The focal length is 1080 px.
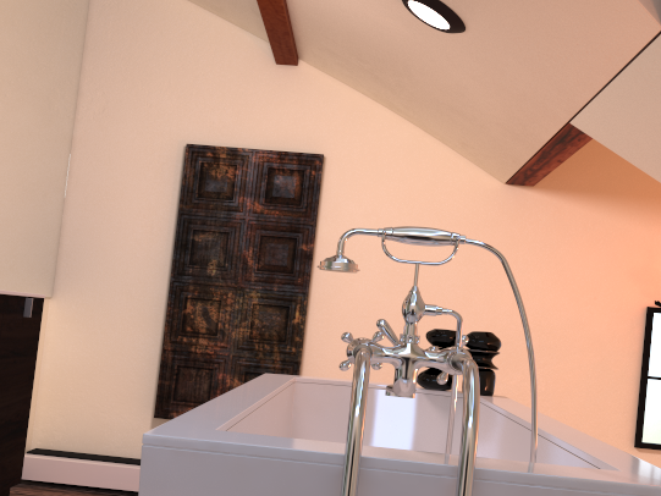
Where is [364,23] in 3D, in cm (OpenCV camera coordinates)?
(12, -81, 394)

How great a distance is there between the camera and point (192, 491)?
1.55 m

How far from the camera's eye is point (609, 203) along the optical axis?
16.5 feet

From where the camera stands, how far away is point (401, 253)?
502 centimetres

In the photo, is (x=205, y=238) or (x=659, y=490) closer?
(x=659, y=490)

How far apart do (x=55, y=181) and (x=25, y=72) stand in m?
0.69

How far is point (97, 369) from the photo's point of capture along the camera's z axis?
5.01 m

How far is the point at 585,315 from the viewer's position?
4.97 meters

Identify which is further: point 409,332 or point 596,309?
point 596,309

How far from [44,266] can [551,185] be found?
7.69 feet

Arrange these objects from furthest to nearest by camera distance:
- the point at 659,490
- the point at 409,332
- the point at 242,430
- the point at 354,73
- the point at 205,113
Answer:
the point at 205,113 → the point at 354,73 → the point at 242,430 → the point at 409,332 → the point at 659,490

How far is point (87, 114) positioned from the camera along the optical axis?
202 inches

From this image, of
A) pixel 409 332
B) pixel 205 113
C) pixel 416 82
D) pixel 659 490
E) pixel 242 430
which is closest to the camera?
pixel 659 490

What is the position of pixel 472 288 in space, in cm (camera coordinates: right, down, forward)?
(65, 19, 499)

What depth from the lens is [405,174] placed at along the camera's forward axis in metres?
5.05

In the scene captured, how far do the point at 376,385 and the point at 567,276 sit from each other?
66.7 inches

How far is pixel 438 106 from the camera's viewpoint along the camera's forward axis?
4.47 metres

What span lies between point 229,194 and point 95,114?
768mm

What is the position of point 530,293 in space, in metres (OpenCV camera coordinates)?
(0.91, 0.21, 4.99)

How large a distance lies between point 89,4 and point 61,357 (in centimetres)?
170

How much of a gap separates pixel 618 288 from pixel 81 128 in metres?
2.60

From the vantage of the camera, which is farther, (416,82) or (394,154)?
(394,154)

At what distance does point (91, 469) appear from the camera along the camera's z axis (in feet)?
15.5
